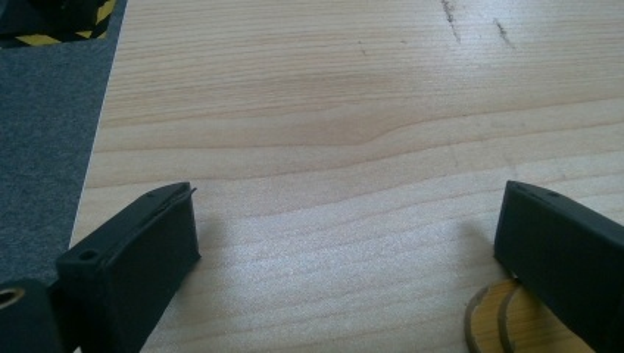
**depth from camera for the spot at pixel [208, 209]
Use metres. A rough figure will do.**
About 0.10 m from the camera.

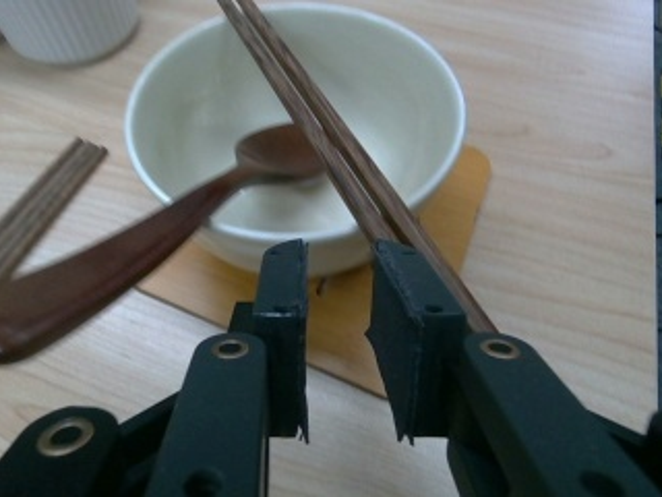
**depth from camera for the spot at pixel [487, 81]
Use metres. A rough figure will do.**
About 0.27 m from the camera.

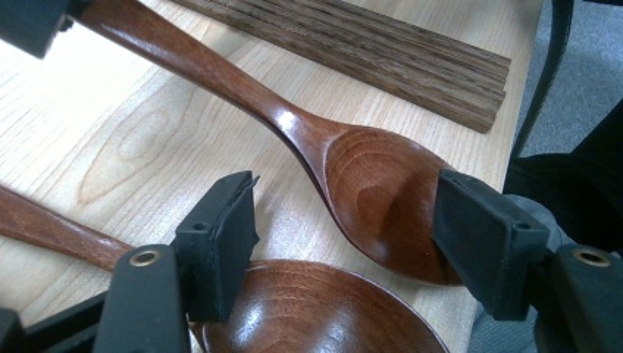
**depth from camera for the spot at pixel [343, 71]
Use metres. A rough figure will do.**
About 0.14 m from the camera.

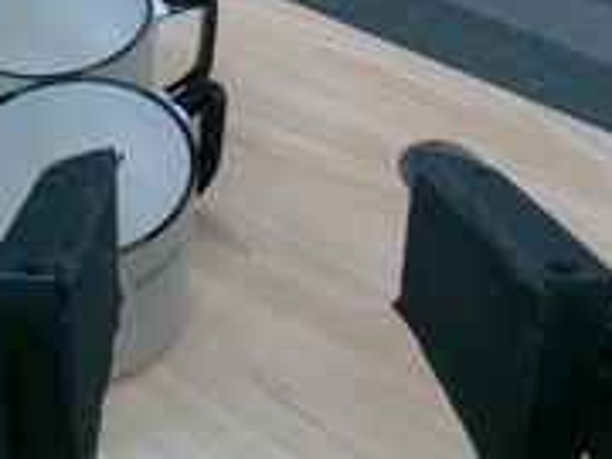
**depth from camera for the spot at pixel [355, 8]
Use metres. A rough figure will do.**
About 1.44 m from the camera.

